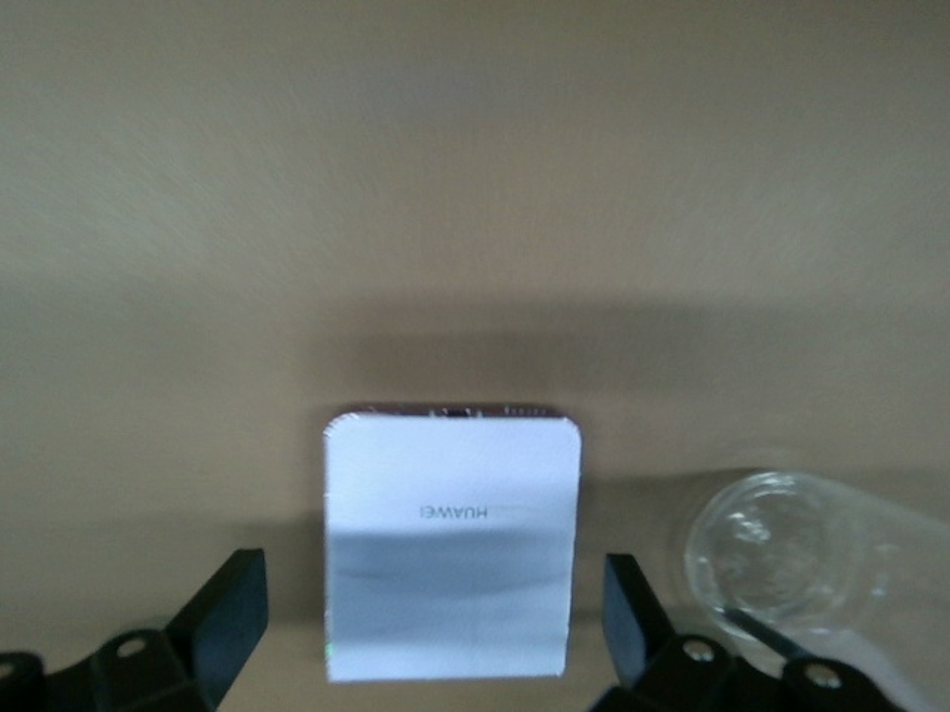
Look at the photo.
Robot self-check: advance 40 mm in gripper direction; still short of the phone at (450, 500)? no
